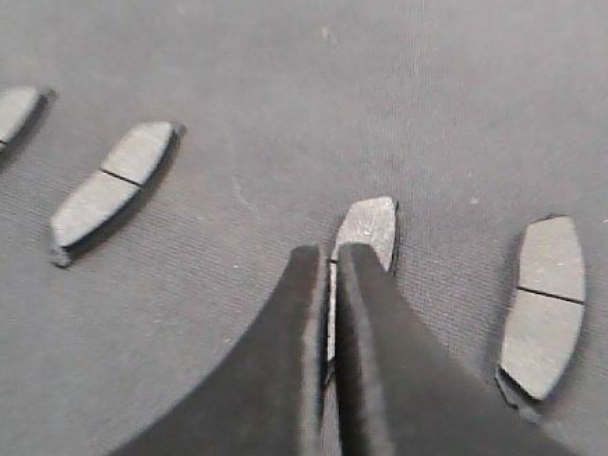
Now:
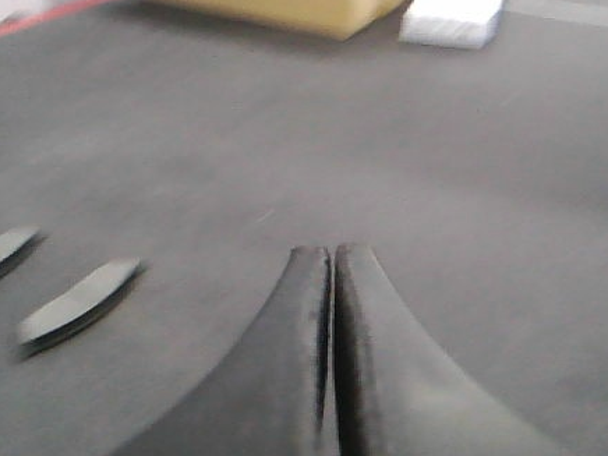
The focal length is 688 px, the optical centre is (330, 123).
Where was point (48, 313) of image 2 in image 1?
[79, 204]
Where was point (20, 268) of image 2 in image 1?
[37, 136]
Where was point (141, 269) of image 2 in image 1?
[181, 131]
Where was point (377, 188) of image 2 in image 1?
out of view
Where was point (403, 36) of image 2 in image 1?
out of view
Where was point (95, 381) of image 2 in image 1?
[152, 291]
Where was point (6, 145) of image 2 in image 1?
out of view
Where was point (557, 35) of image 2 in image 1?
out of view
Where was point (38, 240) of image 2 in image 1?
[52, 93]
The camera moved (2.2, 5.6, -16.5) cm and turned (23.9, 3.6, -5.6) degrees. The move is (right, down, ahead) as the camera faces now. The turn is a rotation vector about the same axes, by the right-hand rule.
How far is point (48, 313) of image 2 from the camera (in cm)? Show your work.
Match in image 1: (79, 204)
Lens distortion: small
Corrected for the turn = (79, 204) rotated by (-23.9, -3.6, 5.6) degrees = (-37, 503)
Parallax in y = 503 - 313 = 190 px
Pixels from centre = 503 - 123 = 380 px
Depth = (focal length · move down - pixels from centre · move ahead) / parallax = (688 · 5.6 - 380 · (-16.5)) / 190 = (3852.8 - (-6270)) / 190 = 10122.8 / 190 = 53.3 cm
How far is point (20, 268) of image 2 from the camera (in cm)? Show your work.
Match in image 1: (37, 136)
Lens distortion: small
Corrected for the turn = (37, 136) rotated by (-23.9, -3.6, 5.6) degrees = (-62, 412)
Parallax in y = 412 - 268 = 144 px
Pixels from centre = 412 - 123 = 289 px
Depth = (focal length · move down - pixels from centre · move ahead) / parallax = (688 · 5.6 - 289 · (-16.5)) / 144 = (3852.8 - (-4768.5)) / 144 = 8621.3 / 144 = 59.9 cm
